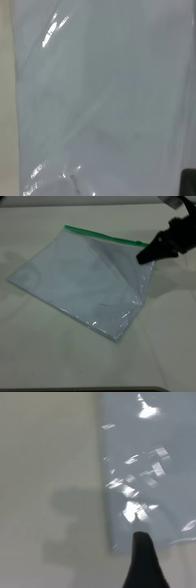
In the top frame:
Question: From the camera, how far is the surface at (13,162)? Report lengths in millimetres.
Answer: 285 millimetres

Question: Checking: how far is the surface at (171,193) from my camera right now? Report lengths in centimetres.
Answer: 19.6 centimetres

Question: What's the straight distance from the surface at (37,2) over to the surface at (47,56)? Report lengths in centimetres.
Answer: 6.1 centimetres

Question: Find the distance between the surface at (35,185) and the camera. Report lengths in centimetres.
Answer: 25.6 centimetres

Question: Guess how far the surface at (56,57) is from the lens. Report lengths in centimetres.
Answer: 27.2 centimetres

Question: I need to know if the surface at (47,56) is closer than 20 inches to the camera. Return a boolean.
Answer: true

